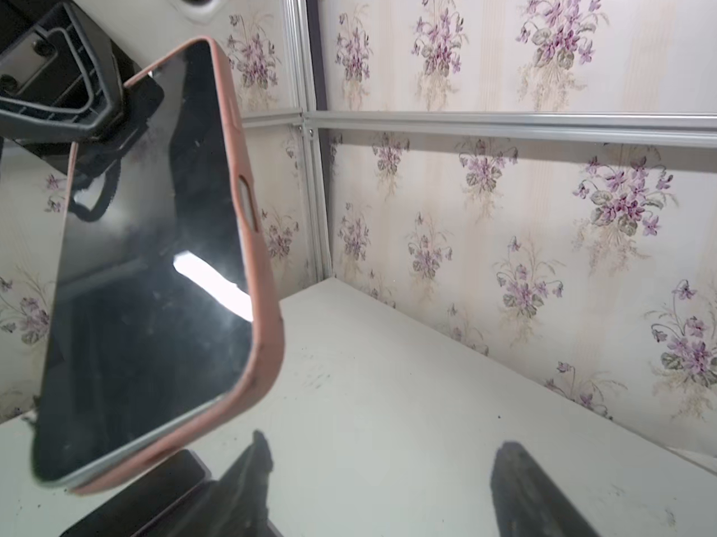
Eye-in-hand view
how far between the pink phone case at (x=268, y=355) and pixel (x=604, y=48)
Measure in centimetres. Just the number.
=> 58.2
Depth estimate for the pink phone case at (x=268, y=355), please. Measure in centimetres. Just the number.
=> 9.2
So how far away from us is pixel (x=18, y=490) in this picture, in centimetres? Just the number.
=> 52.7
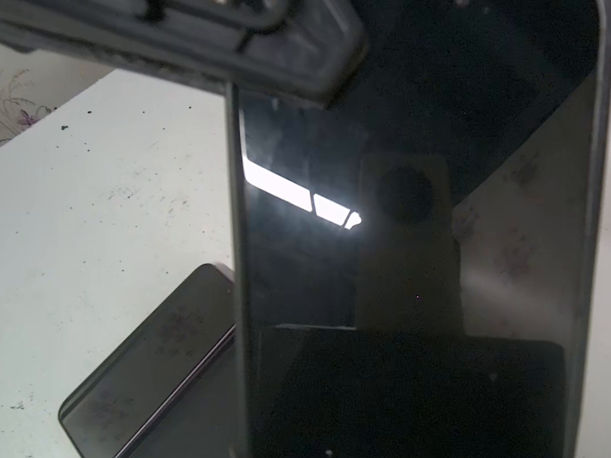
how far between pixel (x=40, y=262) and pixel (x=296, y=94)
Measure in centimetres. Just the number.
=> 44.8
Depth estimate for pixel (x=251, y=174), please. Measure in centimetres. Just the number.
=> 8.3
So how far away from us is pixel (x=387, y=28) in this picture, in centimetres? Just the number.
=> 7.6
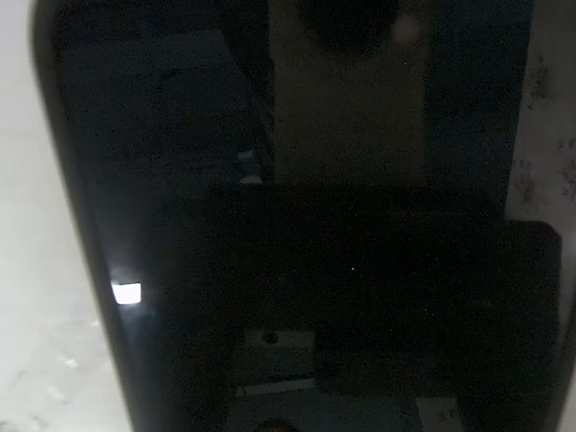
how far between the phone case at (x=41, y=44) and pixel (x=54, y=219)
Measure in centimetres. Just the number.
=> 2.9
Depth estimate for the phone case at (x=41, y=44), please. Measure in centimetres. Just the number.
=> 7.4
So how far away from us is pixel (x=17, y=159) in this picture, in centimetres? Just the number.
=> 8.4
